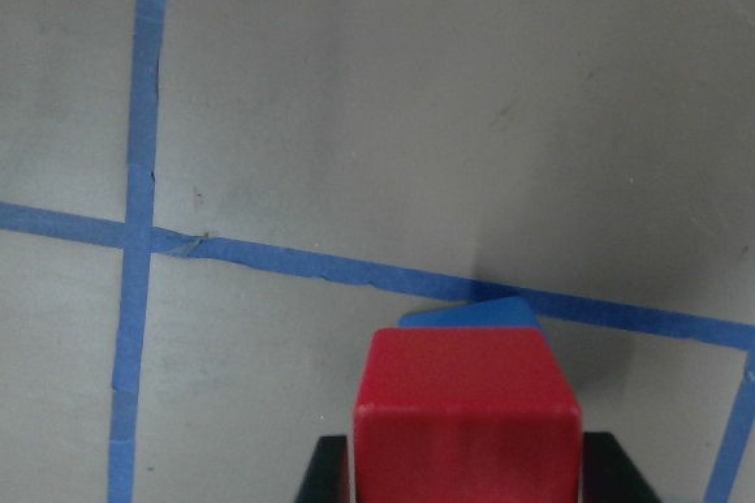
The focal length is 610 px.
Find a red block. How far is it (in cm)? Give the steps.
Pixel: (466, 418)
Edges: (354, 443), (581, 443)
Apparent span = 581 - 354 = 227 px
Real span ≈ 5.1 cm
Distance from the camera = focal length * real span / apparent span = 610 * 5.1 / 227 = 13.7 cm
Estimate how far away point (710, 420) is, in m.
0.234
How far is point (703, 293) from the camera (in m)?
0.223
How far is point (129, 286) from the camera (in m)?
0.225
